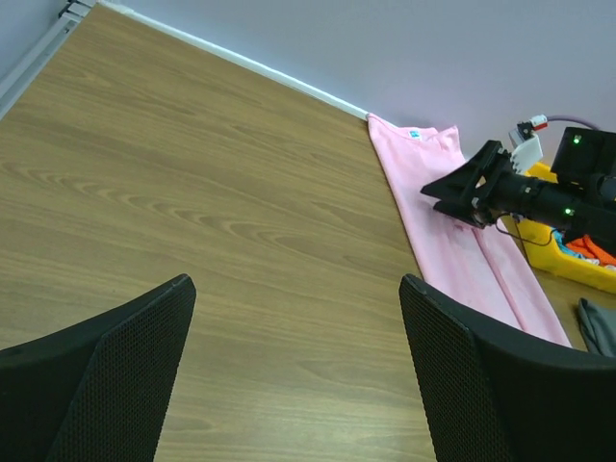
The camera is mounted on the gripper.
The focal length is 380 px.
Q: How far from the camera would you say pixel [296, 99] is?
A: I'd say 630 millimeters.
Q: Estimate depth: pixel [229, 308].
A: Depth: 394 millimeters.
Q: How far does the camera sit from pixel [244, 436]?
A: Roughly 338 millimeters from the viewpoint.
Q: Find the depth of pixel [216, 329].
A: Estimated at 376 millimeters.
